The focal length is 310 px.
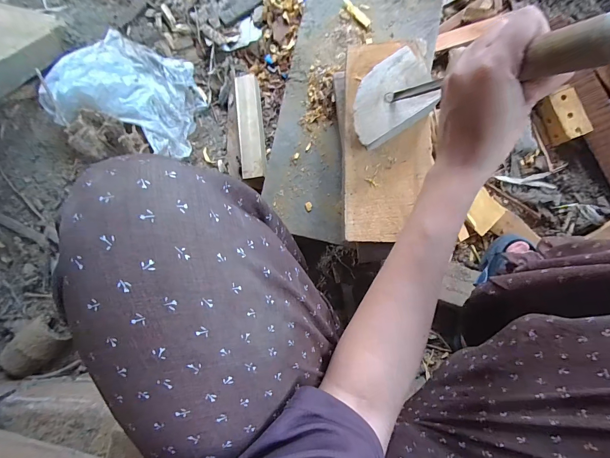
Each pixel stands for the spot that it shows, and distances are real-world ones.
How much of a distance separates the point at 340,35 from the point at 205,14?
31.8 centimetres

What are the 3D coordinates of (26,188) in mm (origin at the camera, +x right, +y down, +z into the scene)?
(-555, -81, 615)

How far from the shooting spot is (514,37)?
20.9cm

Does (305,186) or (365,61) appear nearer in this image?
(365,61)

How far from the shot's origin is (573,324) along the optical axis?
277 millimetres

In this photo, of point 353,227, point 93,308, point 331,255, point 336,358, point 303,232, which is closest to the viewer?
point 93,308

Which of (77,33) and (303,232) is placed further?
(77,33)

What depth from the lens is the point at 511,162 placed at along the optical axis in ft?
2.030

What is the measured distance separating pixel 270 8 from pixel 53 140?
517mm

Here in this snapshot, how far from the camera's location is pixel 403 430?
1.147 feet

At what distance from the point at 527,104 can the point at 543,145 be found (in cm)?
51.4

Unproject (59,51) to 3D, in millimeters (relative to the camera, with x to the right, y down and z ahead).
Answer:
(-495, -357, 621)

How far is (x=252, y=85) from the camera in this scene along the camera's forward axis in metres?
0.616

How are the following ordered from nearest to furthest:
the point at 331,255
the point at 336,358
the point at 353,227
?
the point at 336,358, the point at 353,227, the point at 331,255

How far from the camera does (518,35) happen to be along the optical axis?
8.22 inches

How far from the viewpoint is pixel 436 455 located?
323 millimetres

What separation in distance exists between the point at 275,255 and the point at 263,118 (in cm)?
48.9

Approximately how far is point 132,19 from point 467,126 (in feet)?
2.429

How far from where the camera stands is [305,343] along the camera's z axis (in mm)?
242

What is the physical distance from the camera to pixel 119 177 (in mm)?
164

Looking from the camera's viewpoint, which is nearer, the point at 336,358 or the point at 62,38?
the point at 336,358

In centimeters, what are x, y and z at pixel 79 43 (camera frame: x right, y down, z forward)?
(-47.6, -38.9, 64.9)

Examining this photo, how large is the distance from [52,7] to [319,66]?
24.11 inches
